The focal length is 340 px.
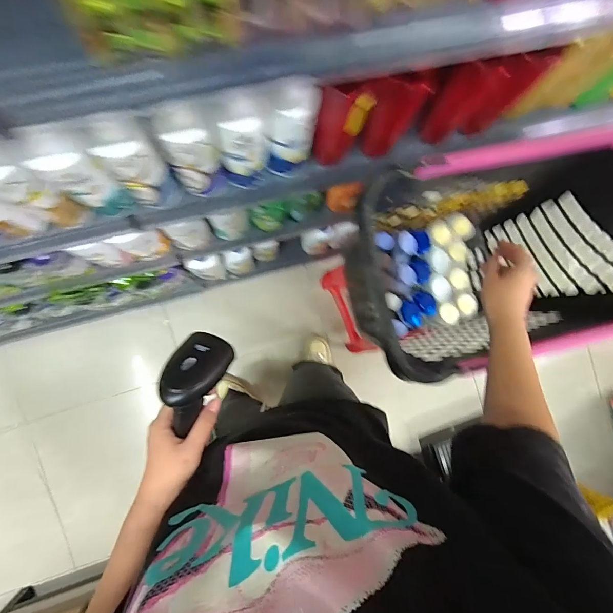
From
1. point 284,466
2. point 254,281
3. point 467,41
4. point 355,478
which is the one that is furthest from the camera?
point 254,281

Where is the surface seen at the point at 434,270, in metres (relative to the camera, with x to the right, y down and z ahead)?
(0.307, -0.084, 0.814)

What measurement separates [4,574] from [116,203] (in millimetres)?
1838

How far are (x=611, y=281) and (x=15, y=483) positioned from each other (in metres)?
2.29

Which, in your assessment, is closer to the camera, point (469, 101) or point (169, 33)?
point (169, 33)

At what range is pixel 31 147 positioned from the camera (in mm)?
440

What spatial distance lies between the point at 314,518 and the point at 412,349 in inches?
20.90

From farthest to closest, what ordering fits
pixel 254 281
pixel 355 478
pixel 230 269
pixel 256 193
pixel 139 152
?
pixel 254 281, pixel 230 269, pixel 256 193, pixel 139 152, pixel 355 478

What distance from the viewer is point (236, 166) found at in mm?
596

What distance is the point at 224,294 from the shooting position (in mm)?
1410

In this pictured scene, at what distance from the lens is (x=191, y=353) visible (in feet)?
1.29

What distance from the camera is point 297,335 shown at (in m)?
1.52

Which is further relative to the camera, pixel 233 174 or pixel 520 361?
pixel 233 174

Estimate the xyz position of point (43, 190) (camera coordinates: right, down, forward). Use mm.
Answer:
(-363, -158, 502)

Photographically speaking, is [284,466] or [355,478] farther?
[284,466]

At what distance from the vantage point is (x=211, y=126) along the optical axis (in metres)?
0.50

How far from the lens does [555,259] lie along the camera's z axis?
2.715ft

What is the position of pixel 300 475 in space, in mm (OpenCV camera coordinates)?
(-5, 167, 328)

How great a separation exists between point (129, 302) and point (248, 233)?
54.8 cm

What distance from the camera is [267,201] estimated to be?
32.90 inches

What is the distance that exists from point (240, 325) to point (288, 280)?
29.3 centimetres

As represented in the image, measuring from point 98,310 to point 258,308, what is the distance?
577 millimetres

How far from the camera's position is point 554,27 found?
39.7cm
